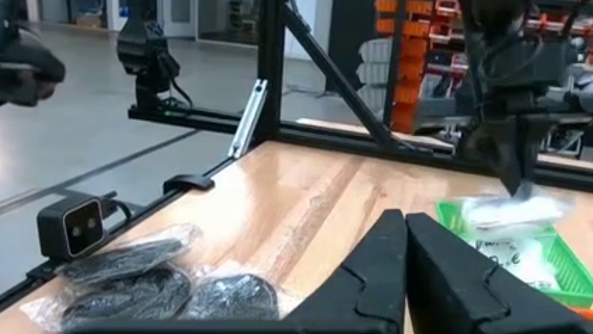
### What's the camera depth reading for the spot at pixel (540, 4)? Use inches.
82.0

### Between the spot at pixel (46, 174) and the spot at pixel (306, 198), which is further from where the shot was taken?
spot at pixel (46, 174)

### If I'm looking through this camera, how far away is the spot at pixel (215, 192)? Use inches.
24.1

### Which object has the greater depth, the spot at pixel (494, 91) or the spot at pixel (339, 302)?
spot at pixel (494, 91)

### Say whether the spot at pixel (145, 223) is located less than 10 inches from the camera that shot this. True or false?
false

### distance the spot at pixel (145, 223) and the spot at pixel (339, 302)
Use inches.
19.4

